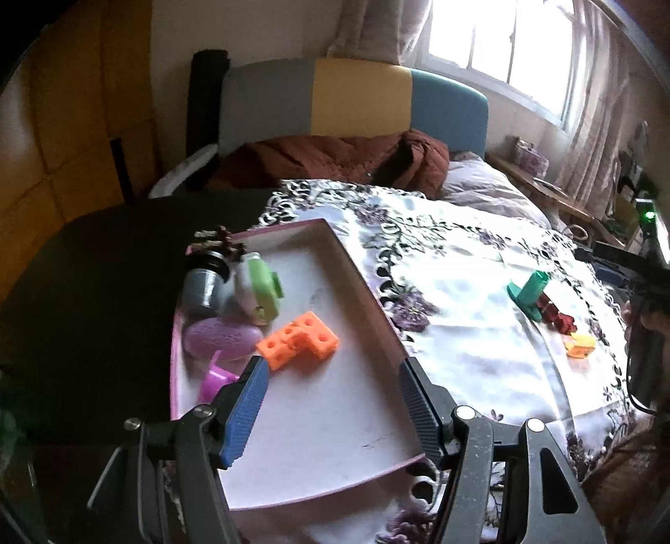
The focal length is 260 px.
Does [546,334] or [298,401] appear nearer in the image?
[298,401]

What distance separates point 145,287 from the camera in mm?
269

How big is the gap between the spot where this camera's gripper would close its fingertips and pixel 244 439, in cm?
6.5

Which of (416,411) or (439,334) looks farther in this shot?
(439,334)

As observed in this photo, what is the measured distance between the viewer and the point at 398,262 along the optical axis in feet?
1.069

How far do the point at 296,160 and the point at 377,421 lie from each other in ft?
2.239

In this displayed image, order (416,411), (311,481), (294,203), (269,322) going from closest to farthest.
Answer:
(416,411)
(311,481)
(269,322)
(294,203)

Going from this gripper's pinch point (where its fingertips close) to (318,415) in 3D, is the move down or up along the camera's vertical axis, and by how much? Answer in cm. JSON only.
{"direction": "down", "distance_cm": 6.1}

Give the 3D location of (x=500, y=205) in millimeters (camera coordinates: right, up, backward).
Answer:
(466, 241, -576)

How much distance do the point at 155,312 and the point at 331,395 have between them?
0.216 meters

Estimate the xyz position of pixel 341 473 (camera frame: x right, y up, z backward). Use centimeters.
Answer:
(0.6, -13.1, -15.3)

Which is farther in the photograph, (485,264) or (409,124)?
(409,124)

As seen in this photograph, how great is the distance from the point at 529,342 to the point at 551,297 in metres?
0.151

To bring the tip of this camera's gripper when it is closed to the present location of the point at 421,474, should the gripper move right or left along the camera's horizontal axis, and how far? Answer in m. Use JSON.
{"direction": "right", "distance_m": 0.068}

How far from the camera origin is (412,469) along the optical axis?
15.6 centimetres

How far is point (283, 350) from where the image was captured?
0.665 feet

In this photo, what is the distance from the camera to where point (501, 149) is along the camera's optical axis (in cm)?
105.1

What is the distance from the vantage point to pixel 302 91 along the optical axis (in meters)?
0.724

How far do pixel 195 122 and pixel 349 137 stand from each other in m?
0.671

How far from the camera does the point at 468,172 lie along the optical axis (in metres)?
0.669

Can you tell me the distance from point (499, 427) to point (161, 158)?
1.583m

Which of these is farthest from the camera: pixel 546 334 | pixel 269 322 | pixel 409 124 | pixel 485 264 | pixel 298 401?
pixel 409 124

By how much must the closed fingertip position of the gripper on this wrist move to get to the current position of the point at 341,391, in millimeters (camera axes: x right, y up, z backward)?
(8, -47, -70)

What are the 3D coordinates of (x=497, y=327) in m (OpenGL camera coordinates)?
(0.198, -0.043, -0.262)

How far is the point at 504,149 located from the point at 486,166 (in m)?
0.666

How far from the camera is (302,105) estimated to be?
75.3 cm

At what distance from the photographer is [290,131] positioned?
2.640 feet
